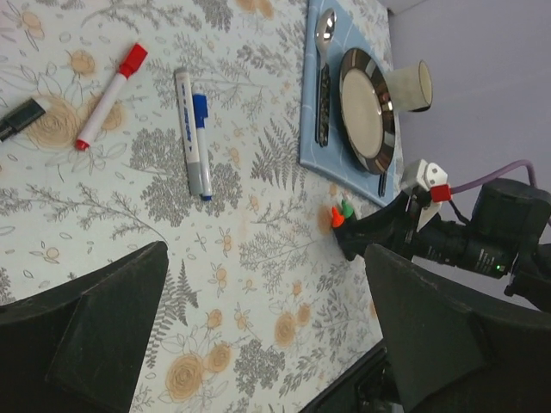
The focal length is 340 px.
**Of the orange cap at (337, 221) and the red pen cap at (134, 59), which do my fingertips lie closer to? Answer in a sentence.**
Of the red pen cap at (134, 59) and the orange cap at (337, 221), the fingertips are closer to the red pen cap.

